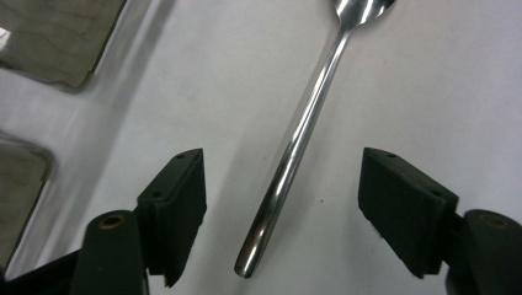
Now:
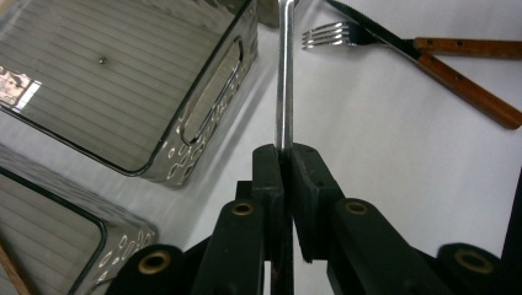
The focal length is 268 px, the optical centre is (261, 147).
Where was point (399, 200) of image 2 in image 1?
[430, 86]
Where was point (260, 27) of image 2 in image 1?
out of view
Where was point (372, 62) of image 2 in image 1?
out of view
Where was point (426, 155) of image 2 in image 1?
[476, 11]
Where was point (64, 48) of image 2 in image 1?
out of view
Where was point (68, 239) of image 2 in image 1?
out of view
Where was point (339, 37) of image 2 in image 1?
out of view
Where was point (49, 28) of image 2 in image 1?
out of view
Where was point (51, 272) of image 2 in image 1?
out of view
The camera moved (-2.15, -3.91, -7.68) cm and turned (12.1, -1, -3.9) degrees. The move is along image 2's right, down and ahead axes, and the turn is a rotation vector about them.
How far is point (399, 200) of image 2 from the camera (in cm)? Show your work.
In image 1: (430, 86)
Lens distortion: small
Without the rotation = (430, 86) rotated by (-12.1, 1, 3.9) degrees = (435, 155)
Shift in y = 155 - 200 = -45 px
Pixels from centre = 155 - 147 = 8 px
Depth = (focal length * move down - pixels from centre * move ahead) / shift = (268 * (-3.91) - 8 * (-7.68)) / (-45) = (-1047.88 - (-61.44)) / (-45) = -986.44 / (-45) = 21.9 cm
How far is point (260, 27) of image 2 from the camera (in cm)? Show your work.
In image 1: out of view, so can't triangulate
Depth ≈ 26.3 cm
